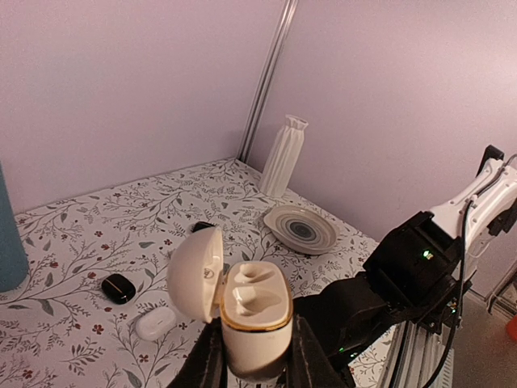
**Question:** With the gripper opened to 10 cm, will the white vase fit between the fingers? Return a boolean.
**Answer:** True

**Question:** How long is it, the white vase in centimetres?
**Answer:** 24.1

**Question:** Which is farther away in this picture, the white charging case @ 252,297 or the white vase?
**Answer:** white vase

